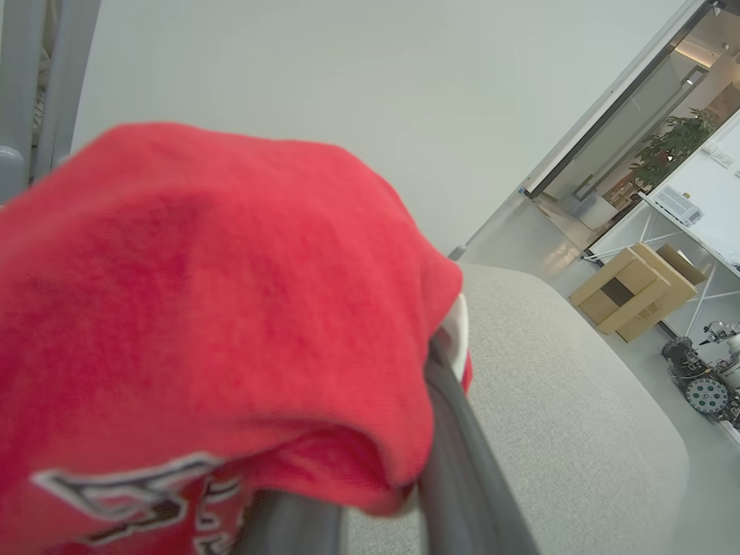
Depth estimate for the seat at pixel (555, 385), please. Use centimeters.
54.1cm
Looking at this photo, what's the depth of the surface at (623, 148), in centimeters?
409.1cm
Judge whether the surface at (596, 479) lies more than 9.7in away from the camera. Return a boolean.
True
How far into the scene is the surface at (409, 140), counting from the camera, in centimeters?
76.0cm
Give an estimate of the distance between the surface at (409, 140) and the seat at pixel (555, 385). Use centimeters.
51.7cm
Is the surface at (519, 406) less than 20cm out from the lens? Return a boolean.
False
